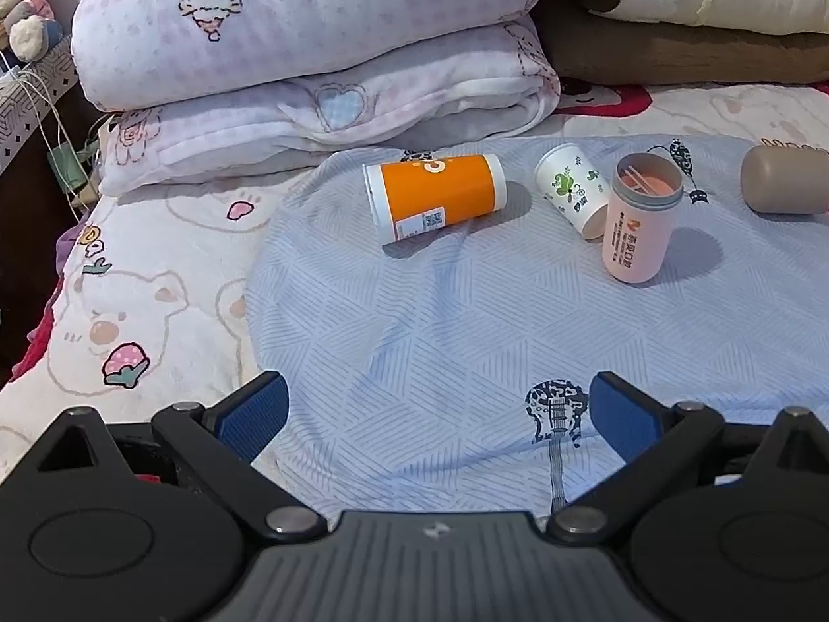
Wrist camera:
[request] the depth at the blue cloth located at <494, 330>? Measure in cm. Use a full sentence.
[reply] Measured from the camera, the blue cloth located at <494, 330> is 42.0 cm away.
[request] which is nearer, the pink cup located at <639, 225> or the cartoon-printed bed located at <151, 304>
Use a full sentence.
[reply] Of the two, the pink cup located at <639, 225> and the cartoon-printed bed located at <151, 304>, the one nearest the camera is the pink cup.
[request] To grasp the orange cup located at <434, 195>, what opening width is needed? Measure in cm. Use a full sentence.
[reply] The breadth of the orange cup located at <434, 195> is about 6.9 cm.
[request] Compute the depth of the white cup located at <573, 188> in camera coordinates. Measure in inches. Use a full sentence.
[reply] In this image, the depth of the white cup located at <573, 188> is roughly 17.8 in.
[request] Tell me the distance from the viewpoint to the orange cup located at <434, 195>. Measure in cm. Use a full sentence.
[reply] The orange cup located at <434, 195> is at a depth of 46.4 cm.
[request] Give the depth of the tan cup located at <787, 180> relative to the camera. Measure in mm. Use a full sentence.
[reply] The camera sees the tan cup located at <787, 180> at a depth of 418 mm.
